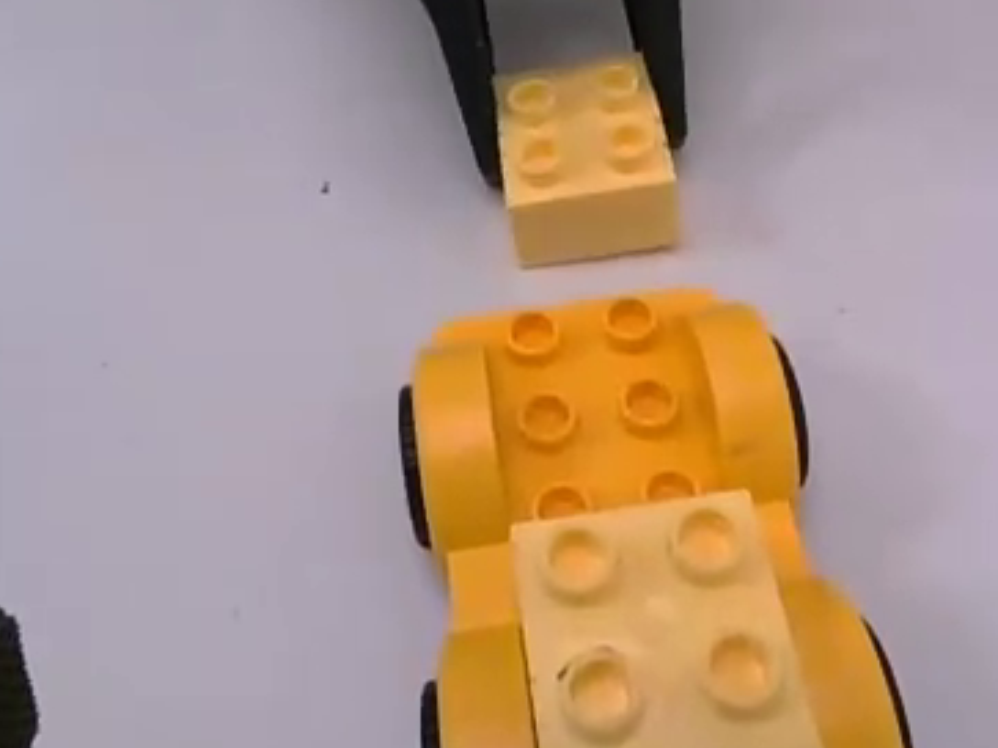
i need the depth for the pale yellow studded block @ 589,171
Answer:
0.20 m
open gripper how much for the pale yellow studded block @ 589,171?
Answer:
0.03 m
